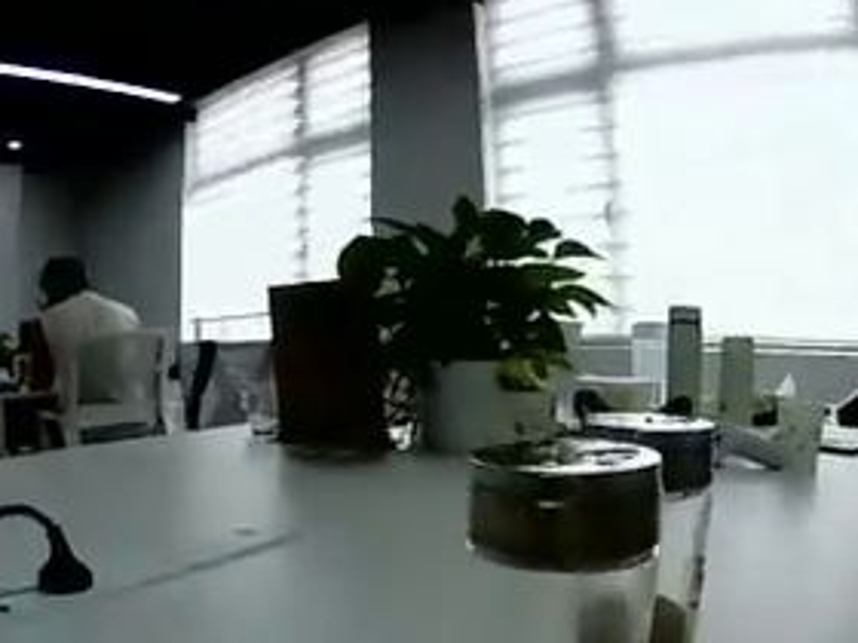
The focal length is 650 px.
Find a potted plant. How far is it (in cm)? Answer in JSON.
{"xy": [470, 301], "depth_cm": 87.8}
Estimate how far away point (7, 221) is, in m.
4.466
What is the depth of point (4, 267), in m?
4.447
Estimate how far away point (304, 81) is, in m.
3.401
